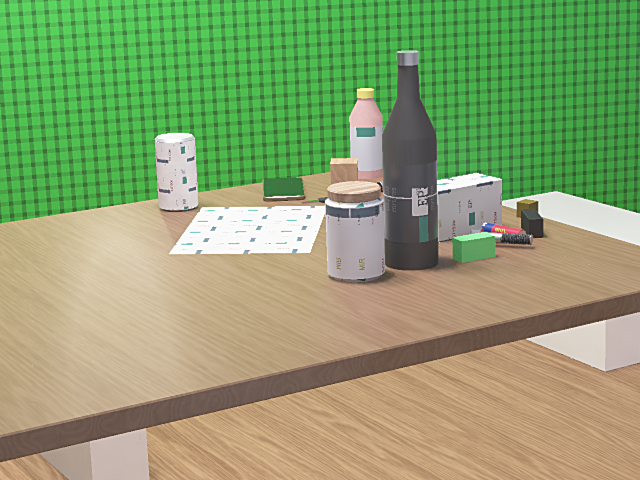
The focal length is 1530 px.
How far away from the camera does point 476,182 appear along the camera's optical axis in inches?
91.10

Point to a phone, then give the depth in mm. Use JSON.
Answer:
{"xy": [283, 189], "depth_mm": 2637}

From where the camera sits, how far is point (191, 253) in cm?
227.2

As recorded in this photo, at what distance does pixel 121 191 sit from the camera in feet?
15.505

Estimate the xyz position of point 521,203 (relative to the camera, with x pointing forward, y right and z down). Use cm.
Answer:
(241.0, 31.6, -5.7)

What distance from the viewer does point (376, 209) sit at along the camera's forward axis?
2.076 meters

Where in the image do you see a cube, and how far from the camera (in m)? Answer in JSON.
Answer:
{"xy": [344, 170], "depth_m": 2.648}

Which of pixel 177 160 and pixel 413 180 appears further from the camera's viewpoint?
pixel 177 160

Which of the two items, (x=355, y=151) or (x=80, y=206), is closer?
(x=355, y=151)

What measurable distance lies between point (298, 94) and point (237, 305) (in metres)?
2.852

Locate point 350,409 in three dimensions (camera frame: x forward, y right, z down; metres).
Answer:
(4.078, 0.081, 0.450)

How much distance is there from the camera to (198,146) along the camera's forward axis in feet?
15.613

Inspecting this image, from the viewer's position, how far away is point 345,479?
3630 millimetres

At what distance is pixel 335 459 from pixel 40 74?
1582mm

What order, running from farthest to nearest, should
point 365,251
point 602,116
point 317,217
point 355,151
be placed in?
point 602,116 > point 355,151 > point 317,217 > point 365,251

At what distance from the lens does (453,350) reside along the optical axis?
187.0 centimetres

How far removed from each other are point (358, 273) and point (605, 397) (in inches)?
85.39

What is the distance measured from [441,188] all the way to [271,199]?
40.1cm

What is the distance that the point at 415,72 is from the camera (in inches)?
82.66
